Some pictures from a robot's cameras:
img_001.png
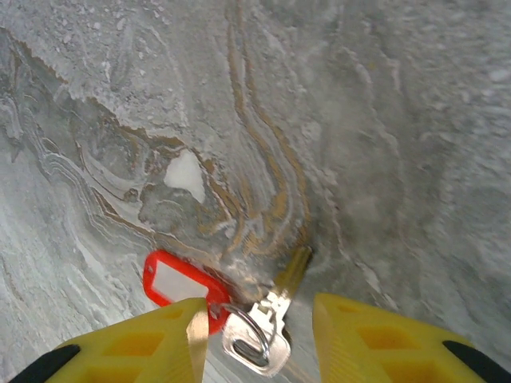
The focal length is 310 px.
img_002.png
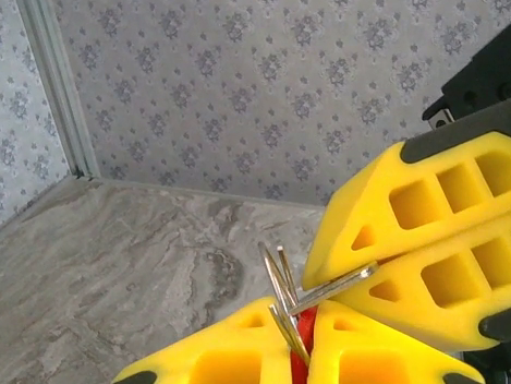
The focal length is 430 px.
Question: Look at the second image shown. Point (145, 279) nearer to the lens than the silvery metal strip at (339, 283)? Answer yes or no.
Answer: No

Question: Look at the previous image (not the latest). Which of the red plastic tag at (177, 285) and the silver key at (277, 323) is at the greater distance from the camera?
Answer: The red plastic tag

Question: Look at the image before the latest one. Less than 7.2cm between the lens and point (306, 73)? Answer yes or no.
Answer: No

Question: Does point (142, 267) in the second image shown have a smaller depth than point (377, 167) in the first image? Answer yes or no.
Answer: No

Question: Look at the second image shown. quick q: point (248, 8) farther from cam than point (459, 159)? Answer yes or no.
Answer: Yes

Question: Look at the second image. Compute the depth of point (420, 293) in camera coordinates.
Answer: 9.5cm

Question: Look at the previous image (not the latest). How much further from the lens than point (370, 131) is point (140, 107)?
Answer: 4.2cm

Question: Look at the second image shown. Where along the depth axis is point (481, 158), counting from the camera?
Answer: 10.1cm

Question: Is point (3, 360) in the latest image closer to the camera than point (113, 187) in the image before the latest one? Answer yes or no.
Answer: No

